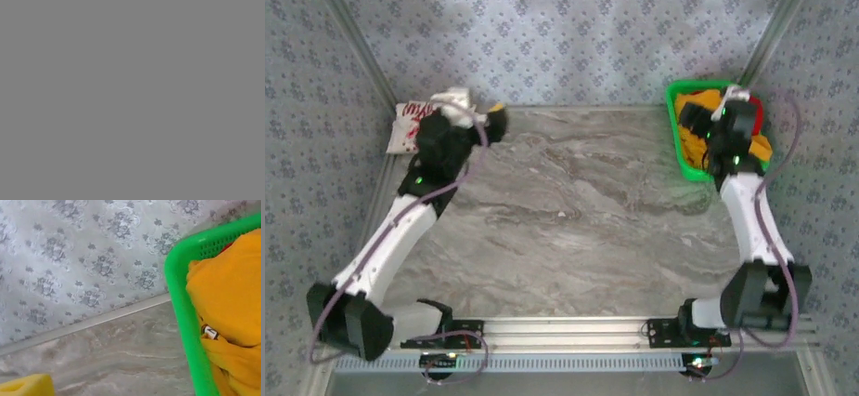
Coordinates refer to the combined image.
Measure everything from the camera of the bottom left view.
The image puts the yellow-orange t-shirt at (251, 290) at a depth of 0.32 m.
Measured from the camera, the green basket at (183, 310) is 0.36 m away.
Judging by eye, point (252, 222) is 0.42 m from the camera.
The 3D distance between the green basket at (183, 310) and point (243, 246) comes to 0.11 m.
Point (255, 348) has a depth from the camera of 0.30 m.
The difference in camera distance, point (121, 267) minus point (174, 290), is 0.10 m.
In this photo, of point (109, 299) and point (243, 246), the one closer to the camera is point (243, 246).
